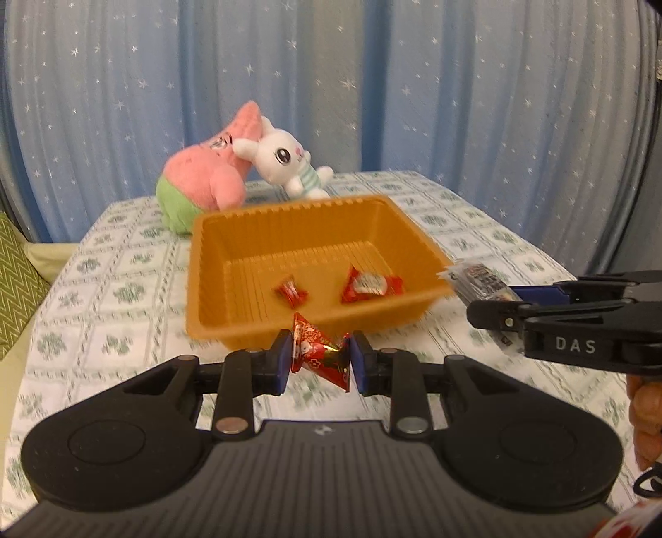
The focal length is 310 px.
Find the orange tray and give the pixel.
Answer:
(215, 286)

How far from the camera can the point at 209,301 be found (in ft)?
0.95

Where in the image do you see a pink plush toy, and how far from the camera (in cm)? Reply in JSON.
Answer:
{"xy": [203, 182], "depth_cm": 42.3}

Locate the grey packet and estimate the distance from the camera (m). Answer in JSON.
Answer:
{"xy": [480, 282], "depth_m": 0.203}

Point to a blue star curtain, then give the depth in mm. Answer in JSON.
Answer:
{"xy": [414, 83], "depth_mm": 696}

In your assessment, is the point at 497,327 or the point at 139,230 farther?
the point at 139,230

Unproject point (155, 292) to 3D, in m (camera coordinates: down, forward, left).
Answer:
(0.039, 0.357, 0.216)

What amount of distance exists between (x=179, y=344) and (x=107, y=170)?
797 millimetres

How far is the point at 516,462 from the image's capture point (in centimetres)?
4.1

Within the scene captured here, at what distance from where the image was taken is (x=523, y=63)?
61.7 centimetres

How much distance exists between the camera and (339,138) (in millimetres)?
711

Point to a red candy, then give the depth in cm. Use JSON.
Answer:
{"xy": [321, 352], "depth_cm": 13.8}

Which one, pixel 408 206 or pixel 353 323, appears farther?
pixel 408 206

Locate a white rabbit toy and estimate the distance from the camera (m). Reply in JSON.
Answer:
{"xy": [286, 162], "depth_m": 0.489}

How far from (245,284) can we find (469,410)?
341 millimetres

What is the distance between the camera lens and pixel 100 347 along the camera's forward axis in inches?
10.81

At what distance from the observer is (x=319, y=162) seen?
762 millimetres

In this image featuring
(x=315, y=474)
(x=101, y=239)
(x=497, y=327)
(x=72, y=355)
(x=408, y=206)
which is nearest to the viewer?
(x=315, y=474)

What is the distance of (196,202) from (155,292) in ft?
0.48

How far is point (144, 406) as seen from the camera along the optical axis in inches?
2.36

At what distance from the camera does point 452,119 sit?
2.575ft

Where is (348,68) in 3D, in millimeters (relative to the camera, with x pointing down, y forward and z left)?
(-445, 610, -59)
